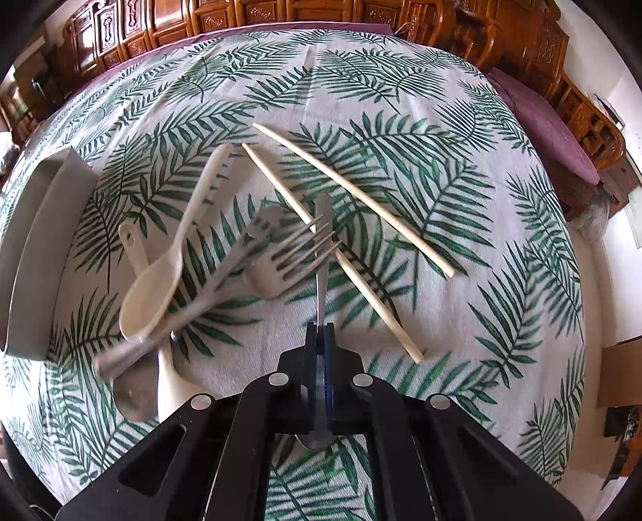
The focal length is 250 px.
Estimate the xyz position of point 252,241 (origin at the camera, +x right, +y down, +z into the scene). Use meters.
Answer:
(-0.041, -0.018, 0.145)

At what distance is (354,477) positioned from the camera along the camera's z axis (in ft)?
0.333

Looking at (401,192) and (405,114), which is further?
(405,114)

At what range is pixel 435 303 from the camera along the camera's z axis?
0.136 metres

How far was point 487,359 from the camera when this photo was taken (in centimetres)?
12.4

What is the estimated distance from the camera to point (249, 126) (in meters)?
0.182

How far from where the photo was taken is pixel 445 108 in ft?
0.678

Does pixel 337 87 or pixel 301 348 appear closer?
pixel 301 348

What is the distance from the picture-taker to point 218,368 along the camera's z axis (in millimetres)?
121

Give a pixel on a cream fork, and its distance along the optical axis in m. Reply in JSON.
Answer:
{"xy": [281, 268], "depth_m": 0.140}

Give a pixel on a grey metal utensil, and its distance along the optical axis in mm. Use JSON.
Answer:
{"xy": [195, 306], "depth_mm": 129}

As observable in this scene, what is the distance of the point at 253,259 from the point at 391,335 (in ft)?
0.295

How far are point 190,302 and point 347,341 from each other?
0.093 metres

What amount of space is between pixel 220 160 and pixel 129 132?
168mm

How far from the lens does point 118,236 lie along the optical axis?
0.146 m

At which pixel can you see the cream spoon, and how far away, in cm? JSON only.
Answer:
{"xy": [161, 281], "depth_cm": 12.6}

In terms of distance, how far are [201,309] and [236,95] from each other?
21.9 centimetres

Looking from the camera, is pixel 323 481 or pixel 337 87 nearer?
pixel 323 481

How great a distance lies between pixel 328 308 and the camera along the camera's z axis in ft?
0.439

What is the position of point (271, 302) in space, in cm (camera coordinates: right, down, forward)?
(-2.6, 1.7, 13.4)

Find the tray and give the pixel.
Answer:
(36, 248)
